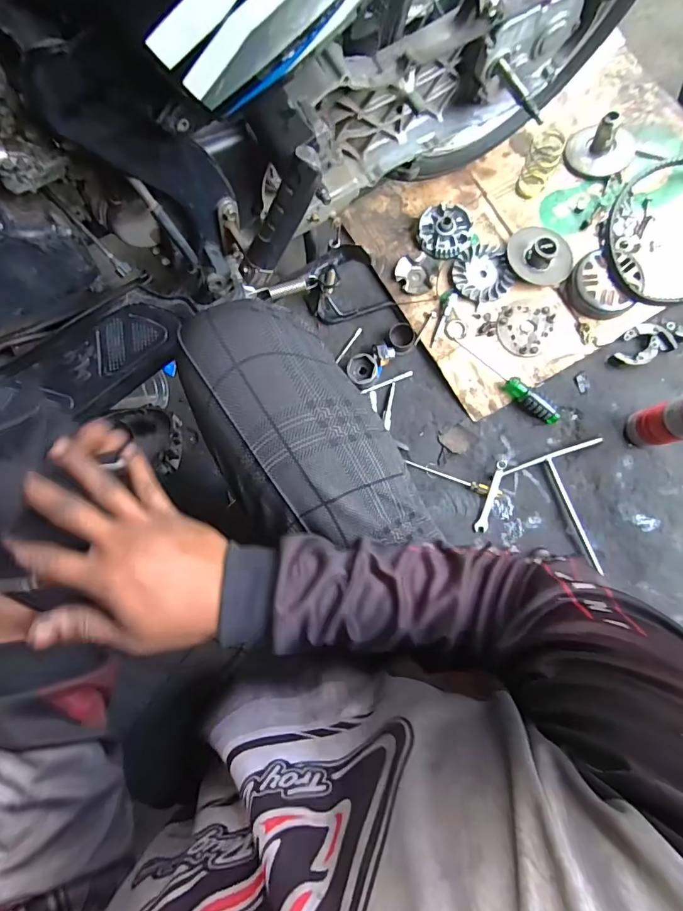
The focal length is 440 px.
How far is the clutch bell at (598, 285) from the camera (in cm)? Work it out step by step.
Opposite edges: (581, 258), (620, 316)
True span ≈ 12.0 cm
Span in pixels = √((620 - 581)² + (316 - 258)²) = 70 px
Depth = focal length × true span / span in pixels = 440 × 12.0 / 70 = 75.4 cm
